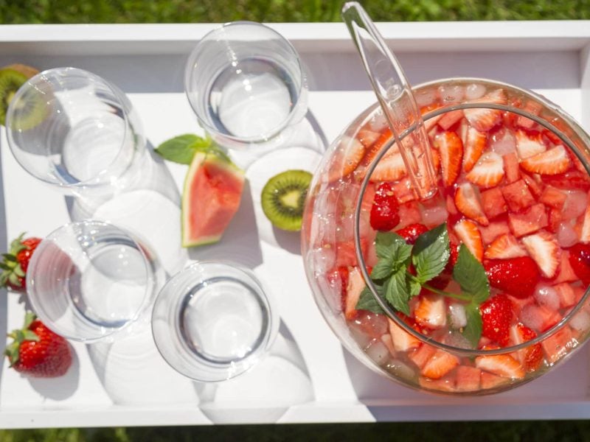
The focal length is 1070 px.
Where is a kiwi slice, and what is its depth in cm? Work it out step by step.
Pixel: (286, 199)
Endpoints: (279, 227), (293, 170)
Size in pixels = √((293 - 279)² + (227 - 170)²) = 59 px
Physical size ≈ 4.3 cm
Depth = focal length · physical size / size in pixels = 1070 · 4.3 / 59 = 78.0 cm
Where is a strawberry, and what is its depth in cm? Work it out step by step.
Pixel: (38, 350)
Endpoints: (10, 333), (67, 369)
Size in pixels = √((67 - 10)² + (369 - 333)²) = 67 px
Physical size ≈ 4.9 cm
Depth = focal length · physical size / size in pixels = 1070 · 4.9 / 67 = 78.3 cm
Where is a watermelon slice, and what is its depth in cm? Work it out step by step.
Pixel: (209, 197)
Endpoints: (198, 244), (220, 155)
Size in pixels = √((220 - 198)² + (244 - 155)²) = 92 px
Physical size ≈ 6.7 cm
Depth = focal length · physical size / size in pixels = 1070 · 6.7 / 92 = 77.9 cm
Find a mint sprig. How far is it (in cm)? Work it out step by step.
Pixel: (424, 272)
Endpoints: (377, 263), (489, 292)
Size in pixels = √((489 - 377)² + (292 - 263)²) = 116 px
Physical size ≈ 6.8 cm
Depth = focal length · physical size / size in pixels = 1070 · 6.8 / 116 = 62.7 cm
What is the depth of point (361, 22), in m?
0.612
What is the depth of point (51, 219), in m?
0.797
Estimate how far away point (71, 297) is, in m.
0.800
